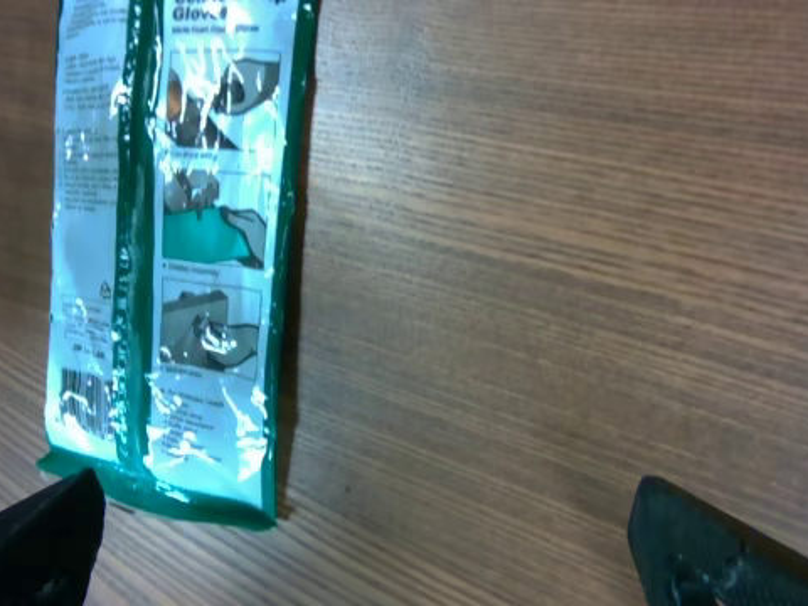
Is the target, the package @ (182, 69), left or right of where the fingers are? Left
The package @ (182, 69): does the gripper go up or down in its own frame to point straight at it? Up
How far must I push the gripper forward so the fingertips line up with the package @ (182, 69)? 172 millimetres
